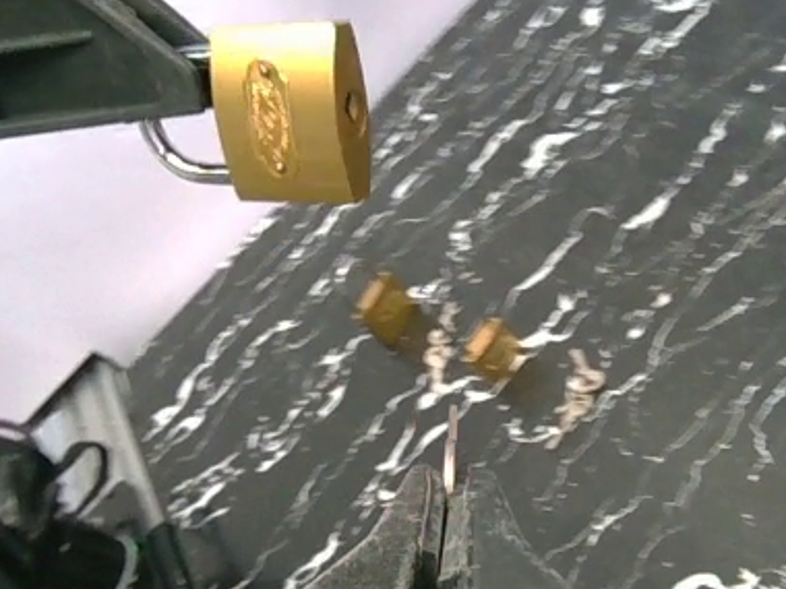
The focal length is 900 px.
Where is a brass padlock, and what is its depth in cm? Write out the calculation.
Position in the image: (286, 69)
Opposite edges: (285, 26), (296, 201)
Size in the image = √((296 − 285)² + (201 − 26)²) = 175 px
Physical size ≈ 4.6 cm
Distance from the camera = focal length × physical size / size in the image = 900 × 4.6 / 175 = 23.7 cm
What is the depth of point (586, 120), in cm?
59.7
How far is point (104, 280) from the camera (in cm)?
80.4
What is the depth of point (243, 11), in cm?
76.2
